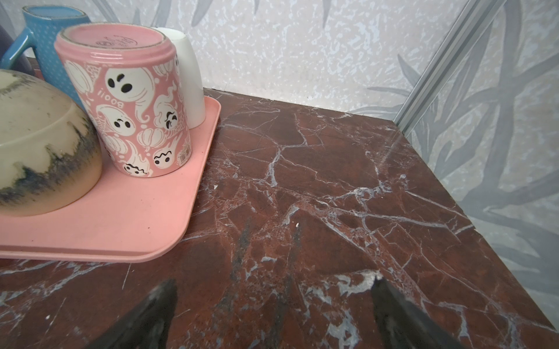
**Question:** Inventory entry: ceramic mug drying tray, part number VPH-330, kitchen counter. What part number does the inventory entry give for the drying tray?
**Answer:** The inventory entry gives the part number as VPH-330.

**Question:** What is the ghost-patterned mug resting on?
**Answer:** The ghost-patterned mug is resting on a pink tray.

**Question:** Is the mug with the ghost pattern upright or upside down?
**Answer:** The ghost-patterned mug is upside down.

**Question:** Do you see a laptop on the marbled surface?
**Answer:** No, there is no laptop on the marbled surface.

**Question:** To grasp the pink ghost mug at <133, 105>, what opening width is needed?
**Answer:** 86 millimetres

